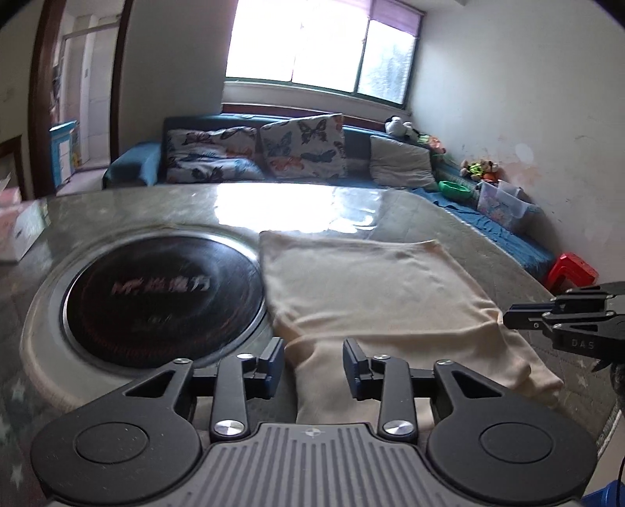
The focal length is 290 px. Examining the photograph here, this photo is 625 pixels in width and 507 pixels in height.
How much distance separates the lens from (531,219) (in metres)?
1.650

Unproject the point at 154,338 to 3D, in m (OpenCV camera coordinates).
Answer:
(-0.138, 0.055, 0.219)

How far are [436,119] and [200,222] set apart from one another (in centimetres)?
290.7

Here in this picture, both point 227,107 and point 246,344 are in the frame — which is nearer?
point 246,344

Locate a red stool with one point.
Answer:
(572, 271)

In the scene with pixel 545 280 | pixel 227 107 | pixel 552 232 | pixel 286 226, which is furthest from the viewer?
pixel 227 107

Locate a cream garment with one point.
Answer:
(375, 289)

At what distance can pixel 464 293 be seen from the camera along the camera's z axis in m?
0.340

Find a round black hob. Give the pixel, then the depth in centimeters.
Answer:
(159, 296), 26.3 centimeters

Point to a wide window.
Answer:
(312,57)

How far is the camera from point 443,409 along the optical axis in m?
0.076

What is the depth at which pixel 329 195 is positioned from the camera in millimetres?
591

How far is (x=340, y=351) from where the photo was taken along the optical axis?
0.220m

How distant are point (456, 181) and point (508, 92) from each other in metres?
0.968

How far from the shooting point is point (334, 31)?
6.973 ft

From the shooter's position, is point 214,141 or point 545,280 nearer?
point 545,280

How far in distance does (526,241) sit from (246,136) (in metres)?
2.027

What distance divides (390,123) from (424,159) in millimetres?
442

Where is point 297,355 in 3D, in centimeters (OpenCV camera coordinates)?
(-1.4, 6.2, 21.7)

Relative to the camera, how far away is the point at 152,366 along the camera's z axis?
7.69 inches

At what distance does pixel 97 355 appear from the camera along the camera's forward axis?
0.185 meters
